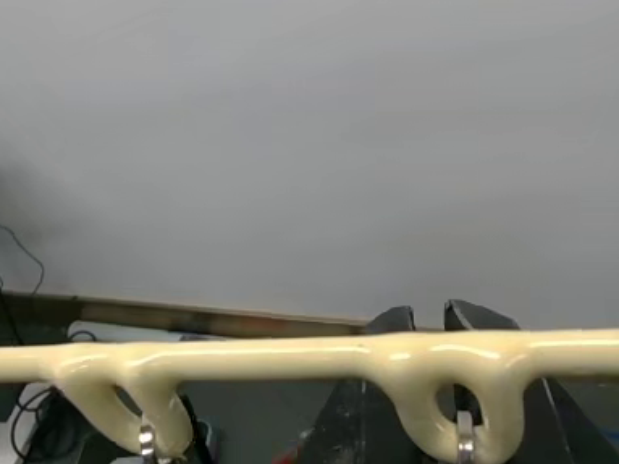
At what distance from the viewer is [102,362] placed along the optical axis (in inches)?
2.75

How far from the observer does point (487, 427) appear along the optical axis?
6.3 centimetres

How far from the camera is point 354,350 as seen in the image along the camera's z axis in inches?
2.59

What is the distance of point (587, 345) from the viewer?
5.8 cm

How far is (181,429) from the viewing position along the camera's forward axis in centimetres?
7.4

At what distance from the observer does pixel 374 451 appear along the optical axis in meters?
0.065

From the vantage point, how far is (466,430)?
0.065 metres

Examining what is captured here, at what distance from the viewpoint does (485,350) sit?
60mm

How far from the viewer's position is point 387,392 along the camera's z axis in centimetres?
6.5
